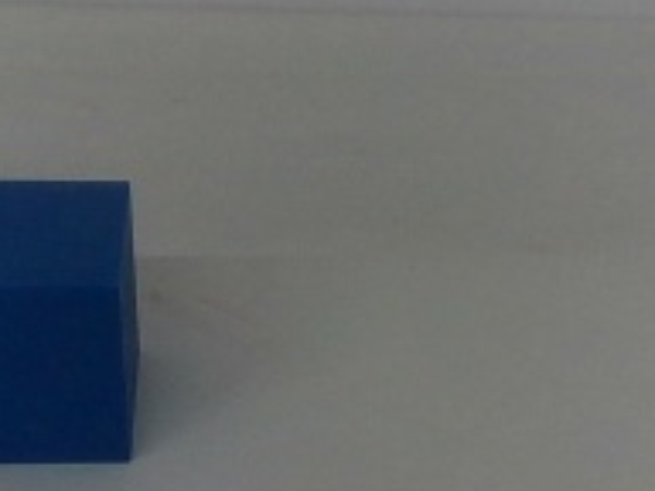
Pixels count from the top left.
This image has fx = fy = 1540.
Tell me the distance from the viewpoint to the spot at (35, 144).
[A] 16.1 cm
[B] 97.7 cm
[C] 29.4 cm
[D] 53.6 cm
D
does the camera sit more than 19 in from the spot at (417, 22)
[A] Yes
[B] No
A
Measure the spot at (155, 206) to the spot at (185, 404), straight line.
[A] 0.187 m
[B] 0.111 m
B
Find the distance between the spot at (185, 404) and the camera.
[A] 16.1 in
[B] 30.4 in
A
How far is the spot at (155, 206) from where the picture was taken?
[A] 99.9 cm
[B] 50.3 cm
B
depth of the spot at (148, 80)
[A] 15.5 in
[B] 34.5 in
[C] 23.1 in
C
